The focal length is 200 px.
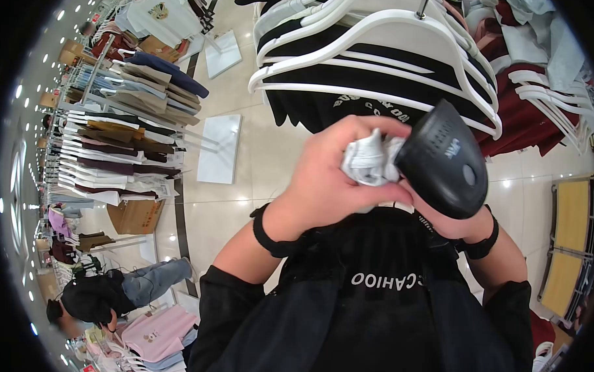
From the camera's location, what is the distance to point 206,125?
62.02 inches

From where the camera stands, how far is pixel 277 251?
0.247 meters

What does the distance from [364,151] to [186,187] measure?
1.815 m

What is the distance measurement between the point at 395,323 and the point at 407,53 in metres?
0.325

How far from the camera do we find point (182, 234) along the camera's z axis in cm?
163.2

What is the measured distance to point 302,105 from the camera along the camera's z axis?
16.90 inches

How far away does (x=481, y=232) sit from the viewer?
15.9 centimetres

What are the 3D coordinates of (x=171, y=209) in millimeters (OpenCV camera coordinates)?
(-1234, 222, 1686)

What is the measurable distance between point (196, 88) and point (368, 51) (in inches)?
45.35

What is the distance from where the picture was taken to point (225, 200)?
1515 millimetres

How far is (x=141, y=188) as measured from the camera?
2.371 feet

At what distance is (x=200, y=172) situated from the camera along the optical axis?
1.574 metres

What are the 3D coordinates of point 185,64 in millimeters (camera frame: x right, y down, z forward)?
(-1333, -1425, 1773)

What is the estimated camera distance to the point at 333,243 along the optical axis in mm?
310

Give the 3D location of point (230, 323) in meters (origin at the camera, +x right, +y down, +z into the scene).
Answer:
(-0.086, 0.173, 0.202)
